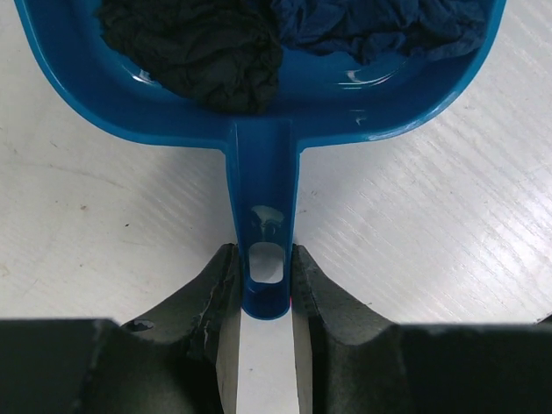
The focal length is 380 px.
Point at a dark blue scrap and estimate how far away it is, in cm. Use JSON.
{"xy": [428, 25], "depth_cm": 9.9}
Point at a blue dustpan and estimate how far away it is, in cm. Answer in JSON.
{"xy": [345, 102], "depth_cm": 11.6}
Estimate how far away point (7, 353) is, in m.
0.032
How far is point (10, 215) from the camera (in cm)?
15.6
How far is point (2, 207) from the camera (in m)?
0.155
